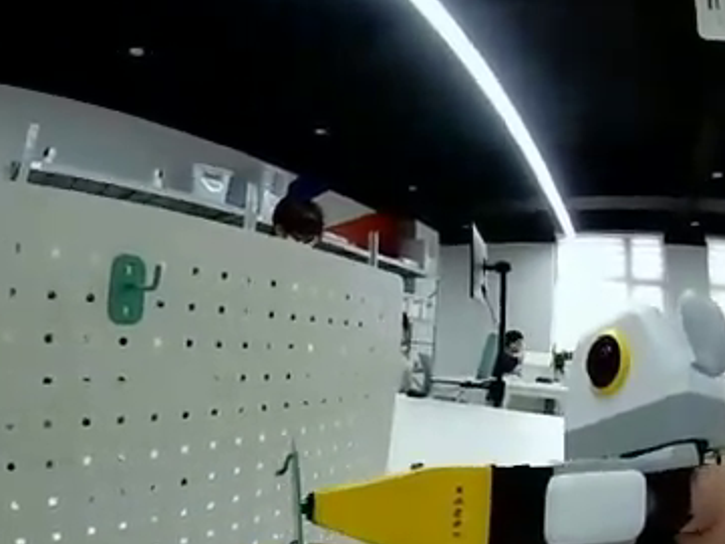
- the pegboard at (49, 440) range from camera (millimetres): 184
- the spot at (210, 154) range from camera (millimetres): 3202
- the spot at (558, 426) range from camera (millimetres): 1531
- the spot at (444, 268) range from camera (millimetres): 5502
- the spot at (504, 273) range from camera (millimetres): 2202
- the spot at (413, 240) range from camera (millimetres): 4958
